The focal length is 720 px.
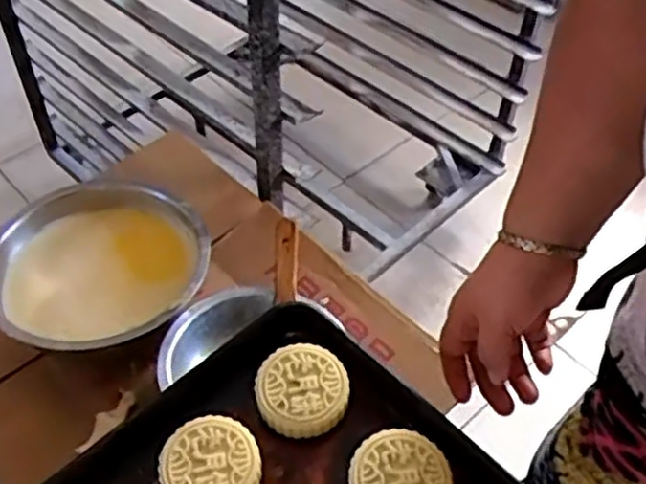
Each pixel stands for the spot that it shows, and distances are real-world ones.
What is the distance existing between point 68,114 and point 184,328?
3.198 feet

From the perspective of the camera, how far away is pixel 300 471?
0.533 metres

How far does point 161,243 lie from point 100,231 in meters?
0.089

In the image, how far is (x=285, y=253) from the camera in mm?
758

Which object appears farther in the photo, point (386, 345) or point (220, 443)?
point (386, 345)

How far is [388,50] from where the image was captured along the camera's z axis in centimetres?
154.5

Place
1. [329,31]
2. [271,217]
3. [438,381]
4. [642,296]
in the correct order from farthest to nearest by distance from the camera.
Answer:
[329,31]
[271,217]
[438,381]
[642,296]

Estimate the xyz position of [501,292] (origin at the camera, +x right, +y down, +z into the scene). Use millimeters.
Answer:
(130, 37, 531)

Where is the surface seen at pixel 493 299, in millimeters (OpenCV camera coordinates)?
(126, 43, 536)

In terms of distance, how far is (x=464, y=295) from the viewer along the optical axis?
56.2cm

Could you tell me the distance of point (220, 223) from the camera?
861 millimetres

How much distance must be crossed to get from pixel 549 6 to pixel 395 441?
962mm

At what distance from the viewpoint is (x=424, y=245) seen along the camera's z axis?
4.931 ft

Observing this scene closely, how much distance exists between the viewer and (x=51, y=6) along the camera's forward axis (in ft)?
4.418

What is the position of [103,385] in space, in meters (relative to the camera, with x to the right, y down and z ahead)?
(-0.222, 0.145, 0.719)

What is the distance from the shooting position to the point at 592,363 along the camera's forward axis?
134.1cm

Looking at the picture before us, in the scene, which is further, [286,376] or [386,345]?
[386,345]

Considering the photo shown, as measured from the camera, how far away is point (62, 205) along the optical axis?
799 millimetres

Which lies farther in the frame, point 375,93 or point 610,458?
point 375,93

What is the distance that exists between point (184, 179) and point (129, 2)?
34.2 centimetres

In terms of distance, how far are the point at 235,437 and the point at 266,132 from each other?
0.446m

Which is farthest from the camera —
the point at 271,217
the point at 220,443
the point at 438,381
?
the point at 271,217

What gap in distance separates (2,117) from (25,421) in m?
1.374
